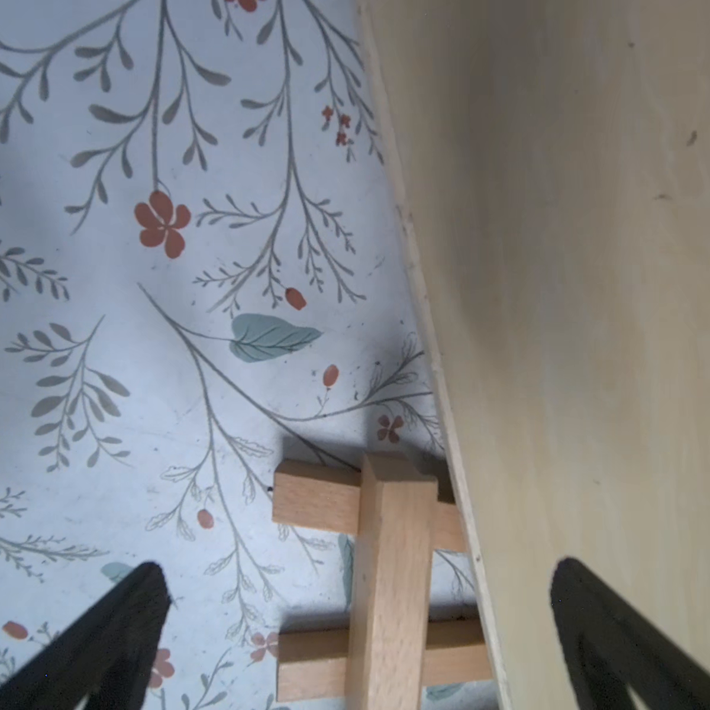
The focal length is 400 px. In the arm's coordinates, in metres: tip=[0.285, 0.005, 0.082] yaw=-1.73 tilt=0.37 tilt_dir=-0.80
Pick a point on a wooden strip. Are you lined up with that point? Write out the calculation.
Wooden strip: pixel (315, 491)
Where the gripper would land: (321, 470)
Error right in the picture ≈ -0.003 m
Error up in the picture ≈ -0.007 m
Picture right, in the arm's axes = (cos(yaw), sin(yaw)) = (cos(-1.73), sin(-1.73)) = (-0.159, -0.987)
Picture up, in the arm's axes = (-sin(yaw), cos(yaw)) = (0.987, -0.159)
Move = error right × picture right + error up × picture up = -0.003 × (-0.159, -0.987) + (-0.007) × (0.987, -0.159) = (-0.006, 0.004) m
New position = tip + move = (0.285, 0.005) + (-0.006, 0.004) = (0.279, 0.009) m
Length of the move = √((-0.006)² + 0.004²) = 0.007 m
Lined up (within 0.02 m)? 0.007 < 0.02, so yes
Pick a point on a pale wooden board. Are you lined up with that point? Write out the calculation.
Pale wooden board: pixel (670, 299)
Where the gripper would land: (321, 470)
Error right in the picture ≈ 0.123 m
Error up in the picture ≈ 0.059 m
Picture right, in the arm's axes = (cos(yaw), sin(yaw)) = (cos(-1.73), sin(-1.73)) = (-0.159, -0.987)
Picture up, in the arm's axes = (-sin(yaw), cos(yaw)) = (0.987, -0.159)
Move = error right × picture right + error up × picture up = 0.123 × (-0.159, -0.987) + 0.059 × (0.987, -0.159) = (0.039, -0.131) m
New position = tip + move = (0.285, 0.005) + (0.039, -0.131) = (0.324, -0.126) m
Length of the move = √(0.039² + (-0.131)²) = 0.137 m
Lined up (within 0.02 m)? 0.137 ≥ 0.02, so no
